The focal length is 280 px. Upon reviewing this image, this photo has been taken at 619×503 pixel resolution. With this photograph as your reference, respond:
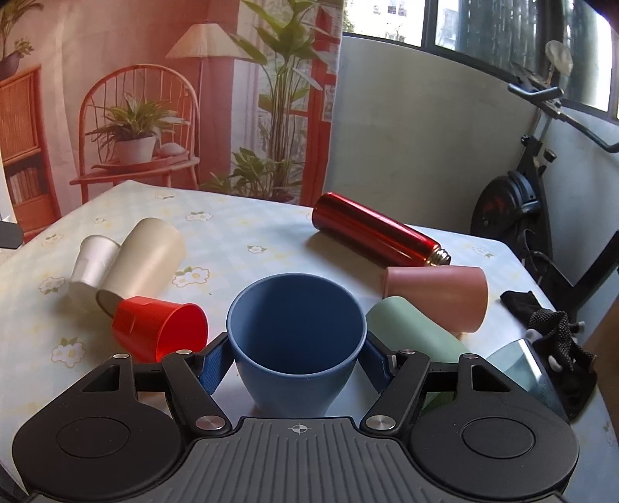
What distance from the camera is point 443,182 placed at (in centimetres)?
119.7

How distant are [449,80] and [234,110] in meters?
0.93

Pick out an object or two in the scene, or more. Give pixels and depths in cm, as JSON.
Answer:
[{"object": "red flask", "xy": [377, 230], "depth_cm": 34.0}, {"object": "green cup", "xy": [414, 333], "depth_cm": 19.2}, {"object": "red cup", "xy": [159, 329], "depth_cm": 17.7}, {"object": "pink cup", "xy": [437, 296], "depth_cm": 23.5}, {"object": "white cup", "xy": [93, 267], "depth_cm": 23.3}, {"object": "flowered tabletop", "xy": [240, 232], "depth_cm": 40.0}]

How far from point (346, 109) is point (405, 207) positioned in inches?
21.30

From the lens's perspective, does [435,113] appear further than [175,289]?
Yes

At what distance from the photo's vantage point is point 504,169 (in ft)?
3.50

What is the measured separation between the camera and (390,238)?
329 millimetres

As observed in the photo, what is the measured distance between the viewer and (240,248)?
36.7cm

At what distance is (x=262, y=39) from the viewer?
0.68 metres

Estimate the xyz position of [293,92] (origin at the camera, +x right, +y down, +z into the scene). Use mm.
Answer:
(-13, -591, 828)

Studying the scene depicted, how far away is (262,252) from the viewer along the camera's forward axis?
36.2cm

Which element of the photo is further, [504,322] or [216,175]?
[216,175]

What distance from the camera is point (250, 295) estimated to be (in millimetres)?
136

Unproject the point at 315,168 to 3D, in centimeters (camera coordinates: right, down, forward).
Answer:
(7.0, -37.9, 102.2)

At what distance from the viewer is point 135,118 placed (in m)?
0.68

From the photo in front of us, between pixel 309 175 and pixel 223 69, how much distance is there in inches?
19.57

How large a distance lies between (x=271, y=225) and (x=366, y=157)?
0.97m

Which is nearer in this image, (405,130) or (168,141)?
(168,141)
